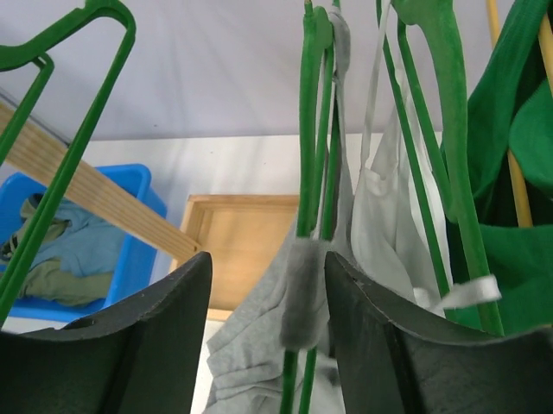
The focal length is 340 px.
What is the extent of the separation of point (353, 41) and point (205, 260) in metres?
0.518

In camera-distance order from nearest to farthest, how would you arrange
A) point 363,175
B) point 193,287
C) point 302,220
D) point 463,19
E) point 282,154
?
point 193,287
point 302,220
point 363,175
point 463,19
point 282,154

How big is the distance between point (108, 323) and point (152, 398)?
2.1cm

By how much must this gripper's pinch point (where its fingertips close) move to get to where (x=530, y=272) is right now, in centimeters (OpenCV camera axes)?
(14.4, 1.5, 3.6)

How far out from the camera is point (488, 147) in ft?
0.840

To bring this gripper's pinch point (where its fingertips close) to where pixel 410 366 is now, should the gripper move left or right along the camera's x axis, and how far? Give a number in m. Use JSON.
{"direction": "right", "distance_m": 0.027}

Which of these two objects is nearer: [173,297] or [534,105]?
[173,297]

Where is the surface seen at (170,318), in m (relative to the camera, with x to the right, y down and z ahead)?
(-0.028, 0.029, 0.088)

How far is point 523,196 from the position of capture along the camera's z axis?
0.225 meters

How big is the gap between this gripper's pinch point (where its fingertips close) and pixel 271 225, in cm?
52.3

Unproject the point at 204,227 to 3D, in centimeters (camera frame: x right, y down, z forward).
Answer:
(-15.1, 3.6, 70.8)

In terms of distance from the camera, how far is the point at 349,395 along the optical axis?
0.340 feet

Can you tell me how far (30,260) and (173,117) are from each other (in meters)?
0.531

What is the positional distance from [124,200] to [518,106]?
45.5 centimetres

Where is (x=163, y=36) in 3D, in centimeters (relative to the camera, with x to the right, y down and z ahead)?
(-19.7, -30.3, 58.5)

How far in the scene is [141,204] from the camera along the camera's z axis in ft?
1.664

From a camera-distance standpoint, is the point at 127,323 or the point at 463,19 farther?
the point at 463,19

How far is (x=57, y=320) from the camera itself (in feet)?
1.853

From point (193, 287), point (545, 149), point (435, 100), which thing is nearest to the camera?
point (193, 287)

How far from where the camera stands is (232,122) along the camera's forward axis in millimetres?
772

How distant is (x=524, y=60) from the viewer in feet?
0.714

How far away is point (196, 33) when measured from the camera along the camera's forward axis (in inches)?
22.38

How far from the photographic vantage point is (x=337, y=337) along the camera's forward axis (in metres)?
0.121

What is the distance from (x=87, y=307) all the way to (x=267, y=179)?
17.80 inches

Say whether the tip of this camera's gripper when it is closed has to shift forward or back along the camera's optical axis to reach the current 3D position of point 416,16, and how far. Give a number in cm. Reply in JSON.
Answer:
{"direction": "forward", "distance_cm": 1.9}

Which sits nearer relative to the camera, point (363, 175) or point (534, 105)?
point (534, 105)

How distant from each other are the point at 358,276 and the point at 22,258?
13.81 inches
